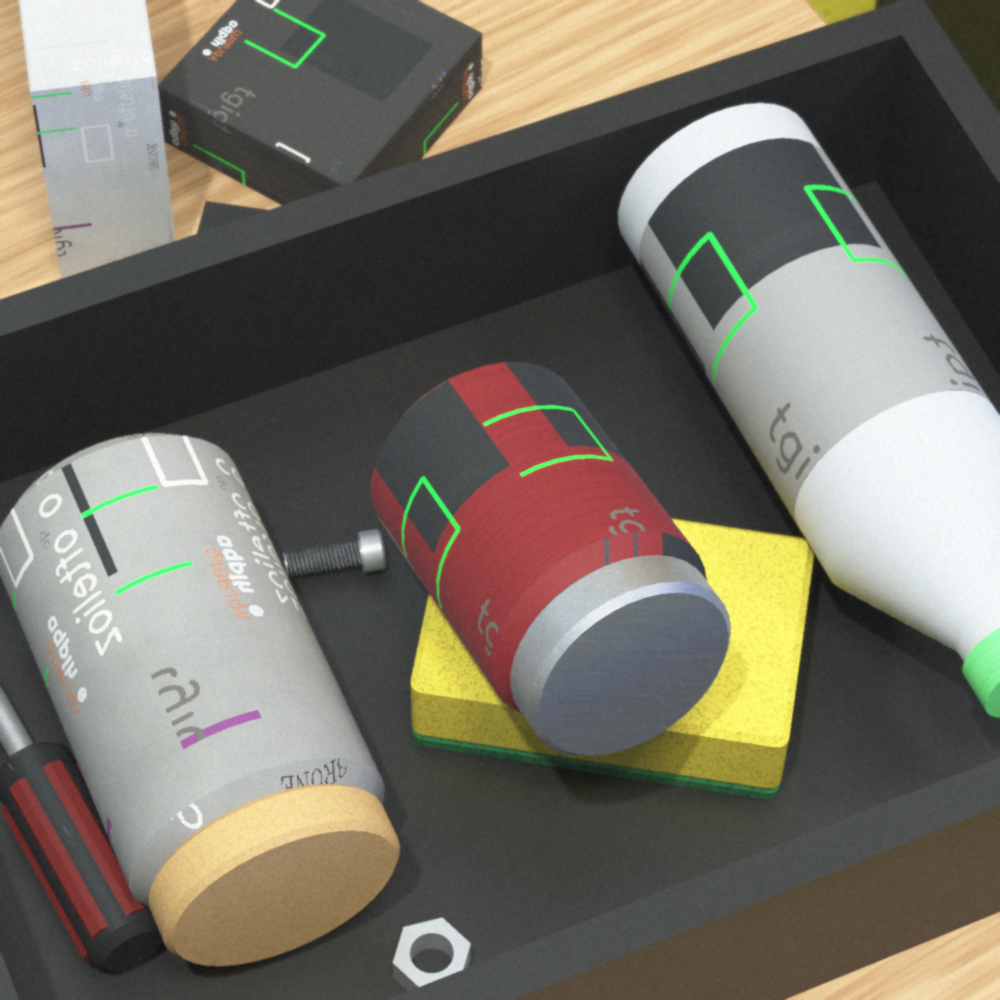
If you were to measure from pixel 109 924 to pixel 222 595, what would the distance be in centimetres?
9.5

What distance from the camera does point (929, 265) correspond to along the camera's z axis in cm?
103.4

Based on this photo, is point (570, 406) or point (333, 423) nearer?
point (570, 406)

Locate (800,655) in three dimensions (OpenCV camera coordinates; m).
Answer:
(0.089, 0.046, 0.955)

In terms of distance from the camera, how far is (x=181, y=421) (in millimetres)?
997

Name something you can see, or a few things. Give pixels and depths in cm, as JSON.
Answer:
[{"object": "nut", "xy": [424, 940], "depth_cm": 89.6}, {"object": "jar", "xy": [196, 699], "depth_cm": 85.5}]

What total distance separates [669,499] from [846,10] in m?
1.072

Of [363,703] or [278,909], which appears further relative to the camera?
[363,703]

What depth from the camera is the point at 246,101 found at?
103.2 cm

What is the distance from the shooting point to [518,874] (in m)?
0.914

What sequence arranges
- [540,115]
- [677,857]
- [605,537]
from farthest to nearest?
[540,115] > [677,857] > [605,537]

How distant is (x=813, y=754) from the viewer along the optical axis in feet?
3.073

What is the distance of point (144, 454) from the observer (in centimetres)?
89.8

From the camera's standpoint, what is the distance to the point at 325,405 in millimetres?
1001

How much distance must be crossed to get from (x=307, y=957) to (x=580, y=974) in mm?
109

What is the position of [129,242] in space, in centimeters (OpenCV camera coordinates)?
(-11.7, -8.1, 101.7)

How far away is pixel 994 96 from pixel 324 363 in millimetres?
614

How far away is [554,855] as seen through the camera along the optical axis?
918 millimetres
